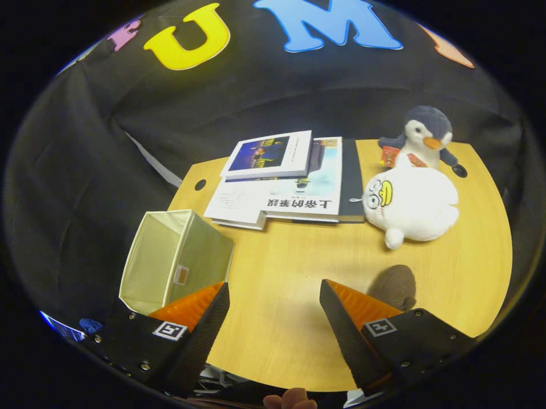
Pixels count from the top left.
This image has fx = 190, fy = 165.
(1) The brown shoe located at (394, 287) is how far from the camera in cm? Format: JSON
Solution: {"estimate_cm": 22.1}
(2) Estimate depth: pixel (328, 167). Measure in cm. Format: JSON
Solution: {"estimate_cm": 39.8}
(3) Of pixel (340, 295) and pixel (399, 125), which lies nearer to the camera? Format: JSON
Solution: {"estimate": "pixel (340, 295)"}
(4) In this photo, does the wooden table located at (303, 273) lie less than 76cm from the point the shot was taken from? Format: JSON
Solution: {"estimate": true}
